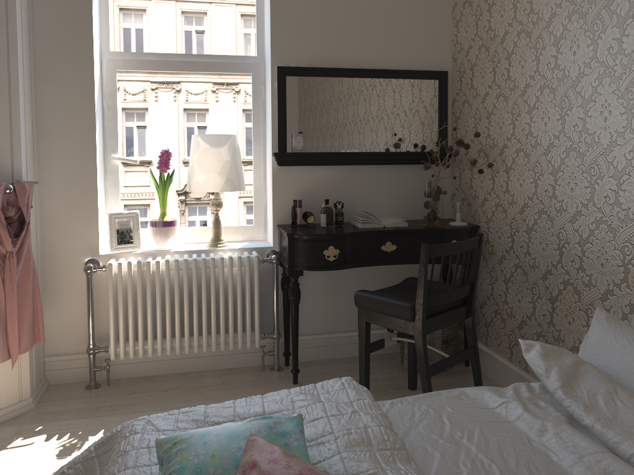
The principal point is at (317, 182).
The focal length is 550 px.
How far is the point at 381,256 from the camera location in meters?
2.93

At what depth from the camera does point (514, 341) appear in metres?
2.77

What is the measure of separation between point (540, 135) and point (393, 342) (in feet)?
4.02

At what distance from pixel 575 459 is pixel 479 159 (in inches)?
77.2

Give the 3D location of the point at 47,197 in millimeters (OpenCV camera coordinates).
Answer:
(-1430, 80, 2897)

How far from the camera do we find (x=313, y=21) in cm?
317

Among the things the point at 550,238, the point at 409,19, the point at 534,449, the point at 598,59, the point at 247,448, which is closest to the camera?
the point at 247,448

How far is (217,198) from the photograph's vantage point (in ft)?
10.4

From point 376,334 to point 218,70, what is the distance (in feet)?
6.14

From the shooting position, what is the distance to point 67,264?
294 cm

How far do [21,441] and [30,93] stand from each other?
1633 mm

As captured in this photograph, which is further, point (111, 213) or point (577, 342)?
point (111, 213)

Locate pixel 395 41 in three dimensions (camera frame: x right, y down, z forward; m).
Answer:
(0.47, -0.85, 3.29)

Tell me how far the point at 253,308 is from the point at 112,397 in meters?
0.84

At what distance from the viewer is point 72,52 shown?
2889 mm

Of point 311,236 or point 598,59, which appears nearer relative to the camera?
point 598,59

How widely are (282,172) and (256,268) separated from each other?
57cm

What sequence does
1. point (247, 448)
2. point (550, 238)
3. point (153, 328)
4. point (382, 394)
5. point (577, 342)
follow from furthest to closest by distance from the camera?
point (153, 328) > point (382, 394) > point (550, 238) > point (577, 342) > point (247, 448)

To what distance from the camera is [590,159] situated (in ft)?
7.27

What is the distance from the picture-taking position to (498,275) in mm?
2900

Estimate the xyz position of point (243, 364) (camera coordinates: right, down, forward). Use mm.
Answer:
(-425, 1055, 3163)

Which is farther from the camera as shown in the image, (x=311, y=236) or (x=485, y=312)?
(x=485, y=312)

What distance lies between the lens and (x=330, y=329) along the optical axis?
3284 millimetres
